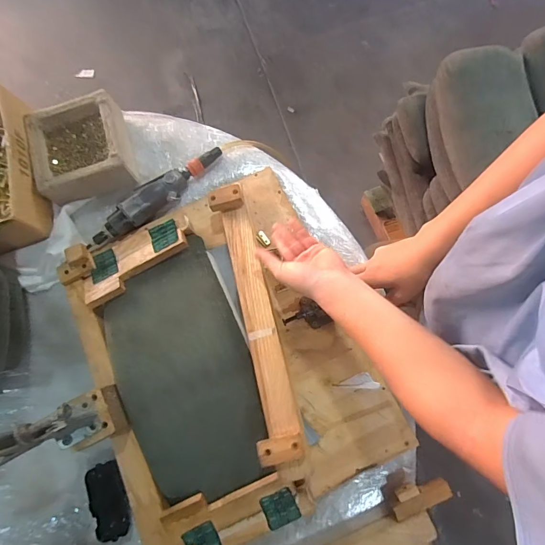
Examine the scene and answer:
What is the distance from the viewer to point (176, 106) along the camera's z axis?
172.5 cm

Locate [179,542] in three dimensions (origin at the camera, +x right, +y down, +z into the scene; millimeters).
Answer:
(-131, 381, 520)

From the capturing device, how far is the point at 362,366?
60.3cm

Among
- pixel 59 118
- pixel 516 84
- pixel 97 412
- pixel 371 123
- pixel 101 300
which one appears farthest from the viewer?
pixel 371 123

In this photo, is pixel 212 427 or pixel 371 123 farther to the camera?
pixel 371 123

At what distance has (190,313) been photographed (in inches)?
23.09

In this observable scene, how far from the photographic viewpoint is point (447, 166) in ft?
2.933

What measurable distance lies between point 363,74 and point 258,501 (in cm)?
179.6

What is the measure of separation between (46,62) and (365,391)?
216.1cm

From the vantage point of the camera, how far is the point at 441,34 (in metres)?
1.776

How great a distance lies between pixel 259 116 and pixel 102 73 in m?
0.856

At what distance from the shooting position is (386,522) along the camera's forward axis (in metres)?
0.550

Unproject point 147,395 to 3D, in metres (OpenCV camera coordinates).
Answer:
(-0.190, 0.185, 0.557)

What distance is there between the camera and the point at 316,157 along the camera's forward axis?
5.241 ft

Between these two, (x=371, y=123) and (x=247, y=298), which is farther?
(x=371, y=123)

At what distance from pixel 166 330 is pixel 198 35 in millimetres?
1739

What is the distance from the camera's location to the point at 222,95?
5.813 ft

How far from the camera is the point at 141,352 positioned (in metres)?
0.580

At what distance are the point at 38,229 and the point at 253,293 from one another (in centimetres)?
41.4

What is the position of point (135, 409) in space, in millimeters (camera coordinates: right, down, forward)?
(-207, 206, 556)

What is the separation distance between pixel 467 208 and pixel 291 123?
1354mm

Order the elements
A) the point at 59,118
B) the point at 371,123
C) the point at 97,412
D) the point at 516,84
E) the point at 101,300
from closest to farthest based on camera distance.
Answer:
the point at 97,412, the point at 101,300, the point at 59,118, the point at 516,84, the point at 371,123

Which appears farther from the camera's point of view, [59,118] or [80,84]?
[80,84]
